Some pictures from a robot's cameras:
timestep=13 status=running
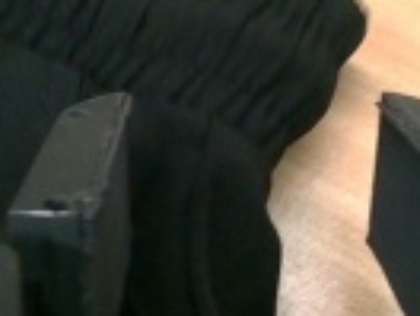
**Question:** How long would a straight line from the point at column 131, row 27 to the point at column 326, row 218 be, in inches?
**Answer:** 2.5 inches

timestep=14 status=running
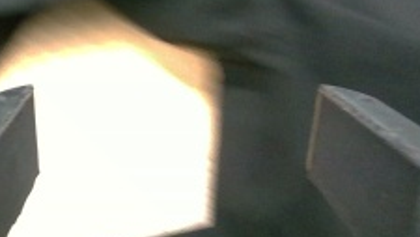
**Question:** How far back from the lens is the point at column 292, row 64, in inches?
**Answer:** 8.4 inches

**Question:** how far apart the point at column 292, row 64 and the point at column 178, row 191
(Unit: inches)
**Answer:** 3.5 inches

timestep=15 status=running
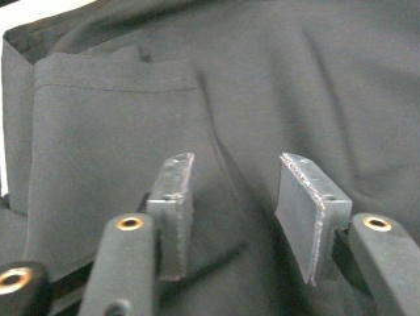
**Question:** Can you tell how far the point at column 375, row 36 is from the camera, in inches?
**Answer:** 7.5 inches

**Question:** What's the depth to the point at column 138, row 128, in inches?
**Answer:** 8.4 inches

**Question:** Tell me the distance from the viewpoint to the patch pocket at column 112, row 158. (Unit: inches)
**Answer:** 7.9 inches

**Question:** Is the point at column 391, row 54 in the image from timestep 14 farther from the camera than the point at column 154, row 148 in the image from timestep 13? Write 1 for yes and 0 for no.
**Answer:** 1

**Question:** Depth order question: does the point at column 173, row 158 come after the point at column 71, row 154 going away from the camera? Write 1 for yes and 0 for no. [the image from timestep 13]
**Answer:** 1

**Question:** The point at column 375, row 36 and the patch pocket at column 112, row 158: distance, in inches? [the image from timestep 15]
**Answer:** 7.9 inches

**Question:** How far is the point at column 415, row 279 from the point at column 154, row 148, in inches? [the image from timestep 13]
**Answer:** 2.5 inches

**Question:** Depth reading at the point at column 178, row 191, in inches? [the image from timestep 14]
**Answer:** 6.9 inches

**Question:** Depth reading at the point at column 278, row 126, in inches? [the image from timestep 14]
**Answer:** 7.8 inches

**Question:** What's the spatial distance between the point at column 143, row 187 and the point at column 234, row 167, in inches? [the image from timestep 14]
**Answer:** 1.6 inches

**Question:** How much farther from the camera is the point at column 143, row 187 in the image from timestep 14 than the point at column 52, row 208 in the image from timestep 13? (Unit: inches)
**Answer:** 4.0 inches

